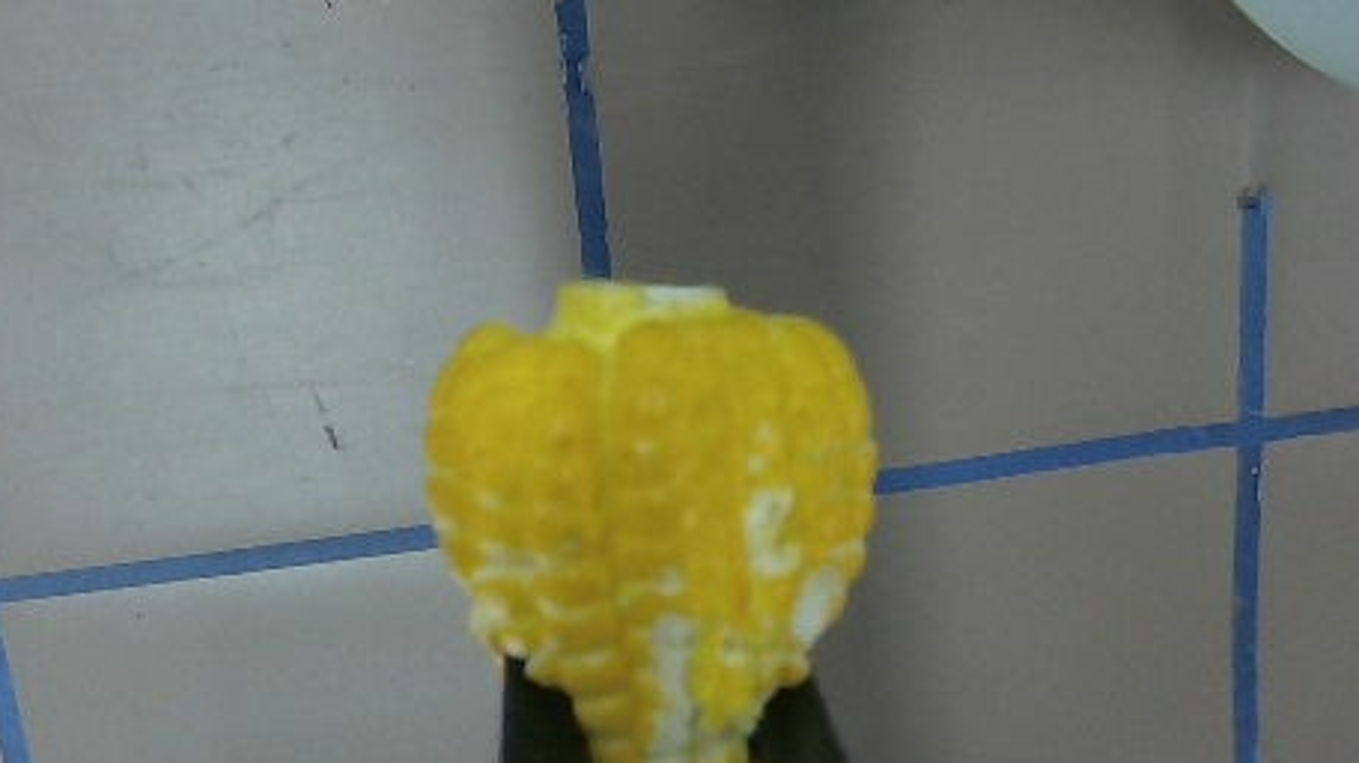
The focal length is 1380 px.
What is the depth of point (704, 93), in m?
0.47
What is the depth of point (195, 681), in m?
0.52
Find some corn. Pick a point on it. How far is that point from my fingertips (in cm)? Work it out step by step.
Where the fingertips would meet: at (648, 714), depth ≈ 16.0 cm
Corn: at (657, 466), depth ≈ 13.9 cm
Ahead = object depth - fingertip depth = 13.9 - 16.0 = -2.1 cm
Right of the fingertips ≈ -0.1 cm
Down from the fingertips ≈ -3.3 cm
Straight-line distance = √(ahead² + right² + down²) = √((-2.1)² + (-0.1)² + (-3.3)²) = 3.9 cm
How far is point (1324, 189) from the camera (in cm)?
49.6
